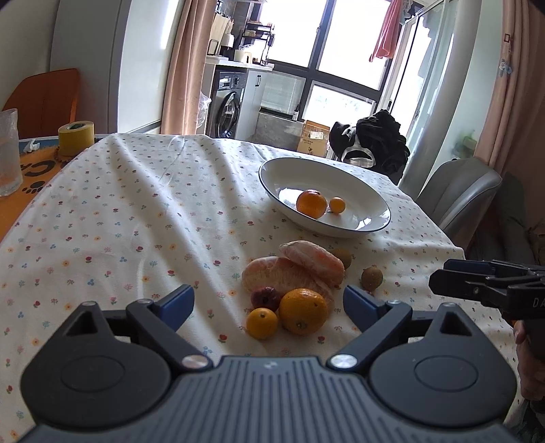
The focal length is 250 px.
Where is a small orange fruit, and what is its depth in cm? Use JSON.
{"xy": [311, 202], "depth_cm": 32.7}
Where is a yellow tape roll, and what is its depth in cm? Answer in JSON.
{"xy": [76, 136], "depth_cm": 34.8}
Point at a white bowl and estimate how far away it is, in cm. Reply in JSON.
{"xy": [284, 177], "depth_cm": 40.0}
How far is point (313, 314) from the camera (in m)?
0.188
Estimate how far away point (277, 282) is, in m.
0.228
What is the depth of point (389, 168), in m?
1.178
